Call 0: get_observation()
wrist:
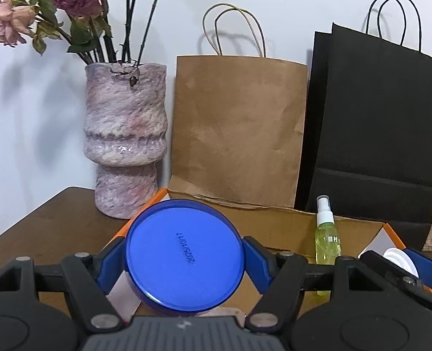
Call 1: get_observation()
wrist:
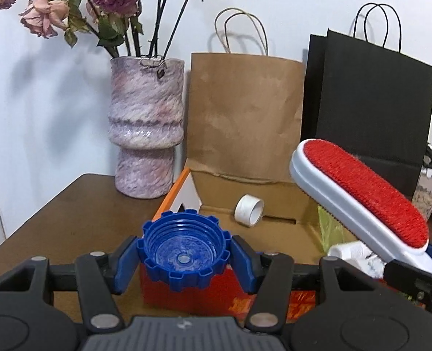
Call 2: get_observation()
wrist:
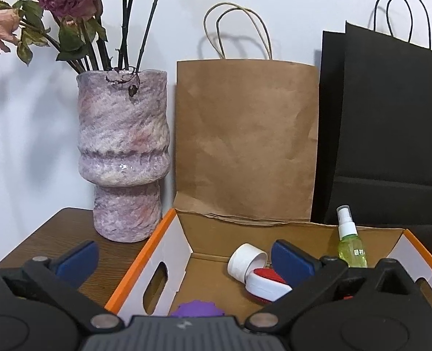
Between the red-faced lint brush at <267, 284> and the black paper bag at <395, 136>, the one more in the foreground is the red-faced lint brush.
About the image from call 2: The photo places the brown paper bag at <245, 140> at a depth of 36.6 cm.
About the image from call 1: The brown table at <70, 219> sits 36.7 cm from the camera.
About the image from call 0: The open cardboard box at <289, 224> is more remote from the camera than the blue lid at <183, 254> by 22.8 cm.
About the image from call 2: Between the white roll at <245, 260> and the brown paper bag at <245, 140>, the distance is 15.9 cm.
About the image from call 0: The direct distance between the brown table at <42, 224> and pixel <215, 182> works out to 28.6 cm.
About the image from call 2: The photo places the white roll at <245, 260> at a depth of 29.9 cm.
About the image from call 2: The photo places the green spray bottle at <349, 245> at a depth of 28.3 cm.
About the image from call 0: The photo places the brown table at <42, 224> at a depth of 35.8 cm.
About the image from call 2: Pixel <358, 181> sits 32.6 cm from the camera.
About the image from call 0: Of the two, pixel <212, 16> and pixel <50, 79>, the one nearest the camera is pixel <212, 16>.
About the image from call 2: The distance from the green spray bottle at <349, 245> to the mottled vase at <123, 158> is 29.3 cm.
